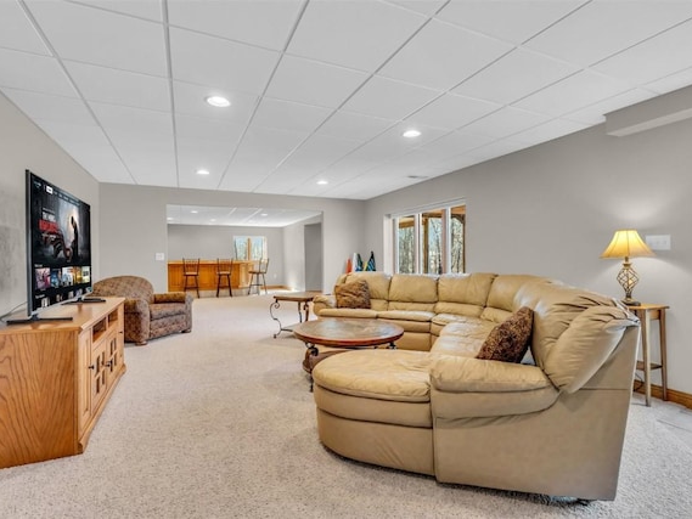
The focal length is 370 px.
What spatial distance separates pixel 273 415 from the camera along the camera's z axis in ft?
8.62

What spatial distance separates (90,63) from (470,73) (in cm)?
246

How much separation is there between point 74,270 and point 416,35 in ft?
10.3

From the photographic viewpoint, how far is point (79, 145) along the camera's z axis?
158 inches

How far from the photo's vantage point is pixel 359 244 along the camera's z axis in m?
7.92

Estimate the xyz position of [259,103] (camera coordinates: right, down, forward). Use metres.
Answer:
(-0.70, -1.26, 2.97)

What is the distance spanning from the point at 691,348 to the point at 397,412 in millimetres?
2657

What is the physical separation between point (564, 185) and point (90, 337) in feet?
14.6

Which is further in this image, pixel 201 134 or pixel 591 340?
pixel 201 134

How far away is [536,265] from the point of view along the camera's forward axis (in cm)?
419

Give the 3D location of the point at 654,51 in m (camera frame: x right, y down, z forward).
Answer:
(1.90, -1.28, 2.26)

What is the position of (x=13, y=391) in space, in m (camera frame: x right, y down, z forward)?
(-1.83, 0.73, 2.02)

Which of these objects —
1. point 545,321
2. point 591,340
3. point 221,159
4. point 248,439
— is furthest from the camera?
point 221,159

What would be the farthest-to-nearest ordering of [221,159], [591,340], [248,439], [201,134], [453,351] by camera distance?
[221,159], [201,134], [453,351], [248,439], [591,340]

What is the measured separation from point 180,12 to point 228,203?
5.15 meters

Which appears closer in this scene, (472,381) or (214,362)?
(472,381)

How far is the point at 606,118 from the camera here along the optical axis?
3.30m

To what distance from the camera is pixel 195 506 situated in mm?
1686

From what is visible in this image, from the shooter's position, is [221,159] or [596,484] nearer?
[596,484]

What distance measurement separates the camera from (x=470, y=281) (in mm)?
4432

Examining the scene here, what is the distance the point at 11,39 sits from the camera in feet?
6.73

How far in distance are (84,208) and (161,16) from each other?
2170 mm

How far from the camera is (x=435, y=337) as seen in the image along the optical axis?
13.5 ft
